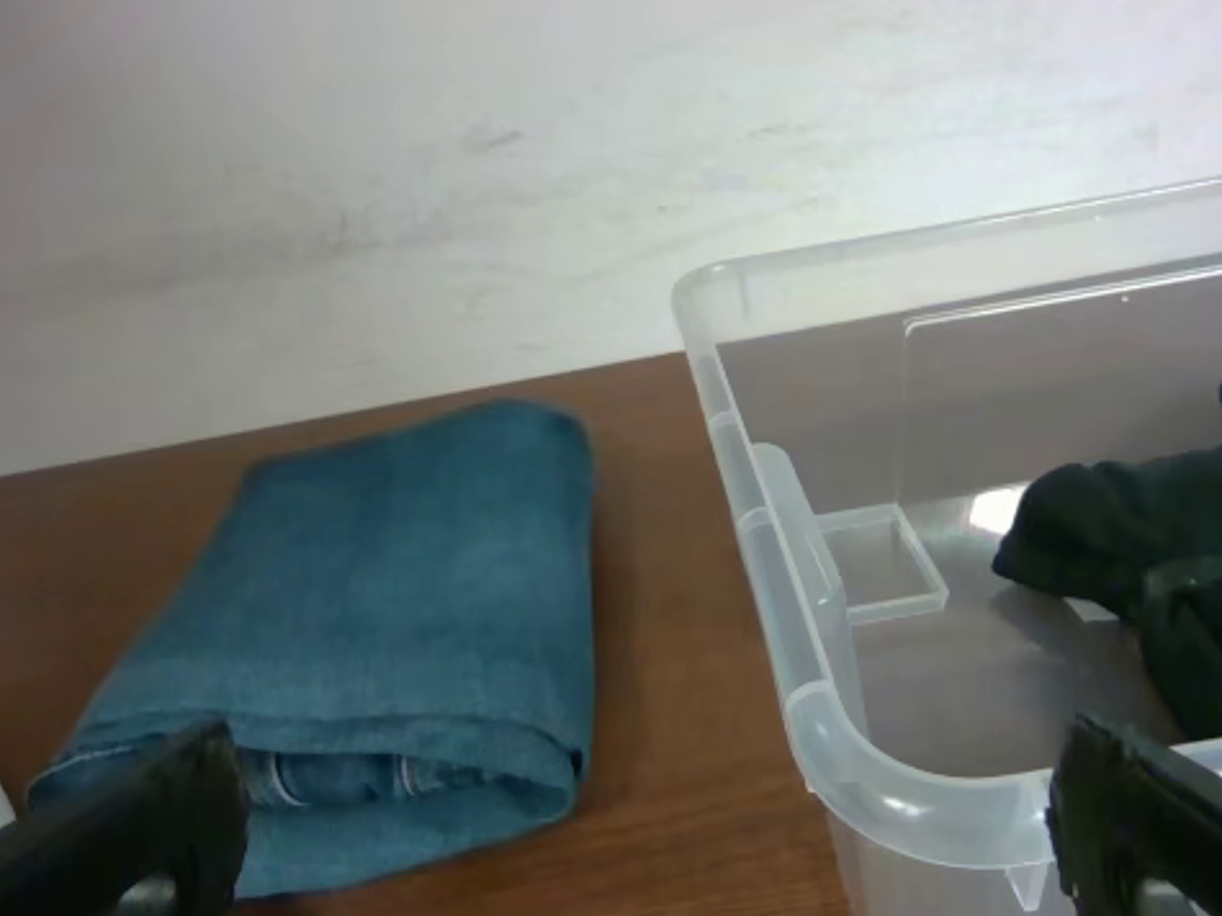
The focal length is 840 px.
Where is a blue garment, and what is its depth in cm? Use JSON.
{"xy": [371, 631], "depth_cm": 31.7}
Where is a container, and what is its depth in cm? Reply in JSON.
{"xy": [930, 361], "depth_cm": 37.3}
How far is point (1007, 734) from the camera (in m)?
0.289
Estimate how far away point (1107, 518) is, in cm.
31.7
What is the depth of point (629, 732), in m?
0.320
